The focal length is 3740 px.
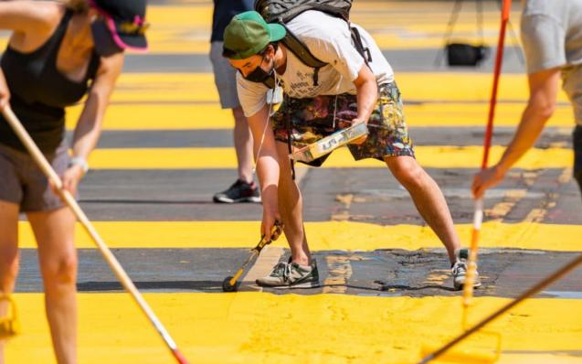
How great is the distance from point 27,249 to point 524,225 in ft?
9.83

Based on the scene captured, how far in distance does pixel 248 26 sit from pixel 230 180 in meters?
8.83

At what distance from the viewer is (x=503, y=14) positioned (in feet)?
49.8

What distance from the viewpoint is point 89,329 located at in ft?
53.0

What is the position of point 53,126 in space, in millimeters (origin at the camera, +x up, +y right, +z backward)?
(192, -827, -13003)

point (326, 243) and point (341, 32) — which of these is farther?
point (326, 243)

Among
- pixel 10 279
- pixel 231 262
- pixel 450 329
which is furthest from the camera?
pixel 231 262

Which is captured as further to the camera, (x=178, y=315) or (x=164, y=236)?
(x=164, y=236)

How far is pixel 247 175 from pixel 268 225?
539 cm

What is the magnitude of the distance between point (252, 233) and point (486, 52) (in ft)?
70.1

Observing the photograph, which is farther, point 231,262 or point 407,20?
point 407,20

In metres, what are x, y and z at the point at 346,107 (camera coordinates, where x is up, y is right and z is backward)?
(0.35, 0.26, -17.68)

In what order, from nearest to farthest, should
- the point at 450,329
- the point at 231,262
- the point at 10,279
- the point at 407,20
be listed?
the point at 10,279, the point at 450,329, the point at 231,262, the point at 407,20

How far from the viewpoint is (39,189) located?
1284 cm

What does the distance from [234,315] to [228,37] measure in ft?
4.07

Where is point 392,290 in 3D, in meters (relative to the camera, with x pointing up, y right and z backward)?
(-0.51, 0.48, -17.69)

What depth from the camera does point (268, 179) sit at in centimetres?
1783

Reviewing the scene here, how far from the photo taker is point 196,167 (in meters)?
26.4

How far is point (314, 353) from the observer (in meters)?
15.1

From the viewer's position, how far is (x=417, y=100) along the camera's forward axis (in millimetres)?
34337

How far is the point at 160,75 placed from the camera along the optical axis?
128 ft

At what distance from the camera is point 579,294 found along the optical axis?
58.4 ft

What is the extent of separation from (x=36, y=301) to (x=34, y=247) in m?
3.13
